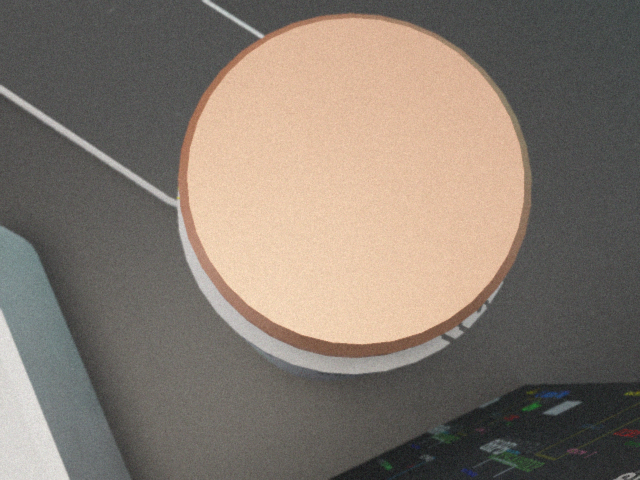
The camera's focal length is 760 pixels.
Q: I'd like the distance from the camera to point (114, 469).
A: 26.4 centimetres
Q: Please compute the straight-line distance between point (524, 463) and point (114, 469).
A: 15.6 centimetres
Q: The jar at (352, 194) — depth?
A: 14.4 centimetres
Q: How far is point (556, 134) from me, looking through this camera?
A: 31.0 centimetres
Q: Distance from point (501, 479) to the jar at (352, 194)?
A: 6.8 centimetres
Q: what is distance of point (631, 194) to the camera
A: 30.6 centimetres
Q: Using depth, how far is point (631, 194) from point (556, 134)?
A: 3.8 centimetres
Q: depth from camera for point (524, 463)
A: 16.3 centimetres
